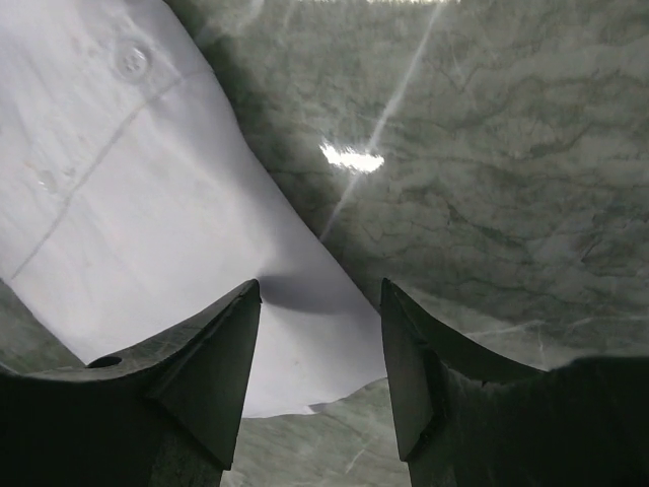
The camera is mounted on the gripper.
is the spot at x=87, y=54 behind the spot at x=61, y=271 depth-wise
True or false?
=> false
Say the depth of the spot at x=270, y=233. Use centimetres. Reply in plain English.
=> I'd estimate 15.0 centimetres.
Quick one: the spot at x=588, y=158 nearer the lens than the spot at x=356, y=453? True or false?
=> true
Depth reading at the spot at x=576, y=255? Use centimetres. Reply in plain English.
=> Somewhere near 12.5 centimetres.
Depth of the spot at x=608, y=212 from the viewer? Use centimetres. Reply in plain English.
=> The camera is 11.6 centimetres from the spot at x=608, y=212.
